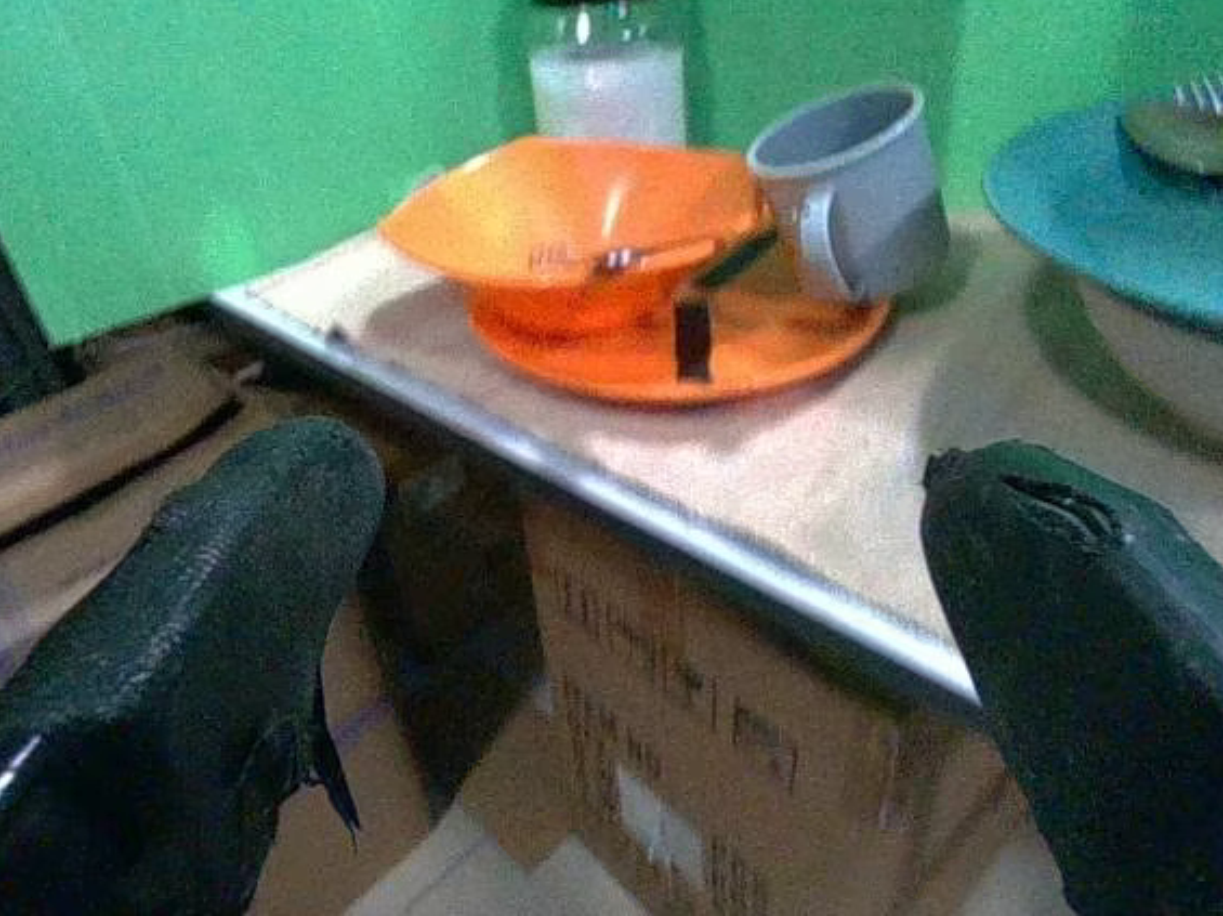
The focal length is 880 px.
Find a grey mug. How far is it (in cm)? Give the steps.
Location: (853, 185)
Edges: (778, 218), (937, 178)
Apparent size = √((937 − 778)² + (218 − 178)²) = 164 px
True size ≈ 7.3 cm
Depth = focal length × true size / apparent size = 880 × 7.3 / 164 = 39.2 cm
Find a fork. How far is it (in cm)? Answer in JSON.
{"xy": [1215, 92], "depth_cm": 35.3}
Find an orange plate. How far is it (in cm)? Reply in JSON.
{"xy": [784, 343], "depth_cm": 38.8}
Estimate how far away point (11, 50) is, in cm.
42.1
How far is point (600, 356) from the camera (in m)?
0.391
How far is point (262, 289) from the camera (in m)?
0.511
